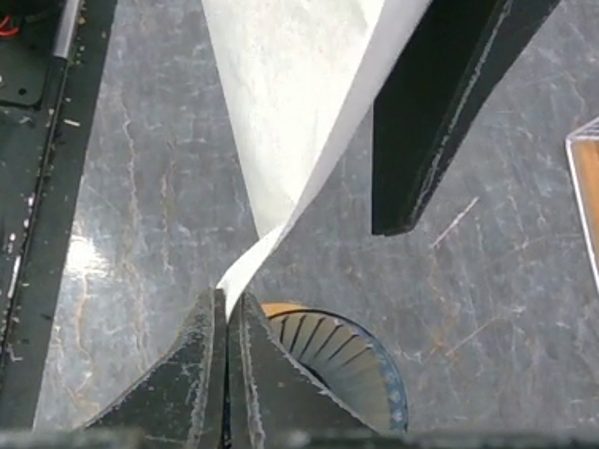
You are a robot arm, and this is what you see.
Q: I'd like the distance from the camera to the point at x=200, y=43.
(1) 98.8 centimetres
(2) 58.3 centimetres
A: (2) 58.3 centimetres
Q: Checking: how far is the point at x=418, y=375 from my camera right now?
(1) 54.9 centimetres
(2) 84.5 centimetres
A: (1) 54.9 centimetres
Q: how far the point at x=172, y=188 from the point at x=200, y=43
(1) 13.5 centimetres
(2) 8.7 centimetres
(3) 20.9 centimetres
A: (1) 13.5 centimetres
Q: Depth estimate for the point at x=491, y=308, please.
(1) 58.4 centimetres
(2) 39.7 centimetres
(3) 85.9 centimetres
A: (1) 58.4 centimetres
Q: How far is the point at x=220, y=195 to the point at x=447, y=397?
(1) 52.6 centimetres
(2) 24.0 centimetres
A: (2) 24.0 centimetres
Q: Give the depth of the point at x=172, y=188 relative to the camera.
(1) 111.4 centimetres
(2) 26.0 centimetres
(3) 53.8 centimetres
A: (3) 53.8 centimetres
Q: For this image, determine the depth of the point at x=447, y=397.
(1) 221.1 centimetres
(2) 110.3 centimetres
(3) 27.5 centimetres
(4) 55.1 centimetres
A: (4) 55.1 centimetres
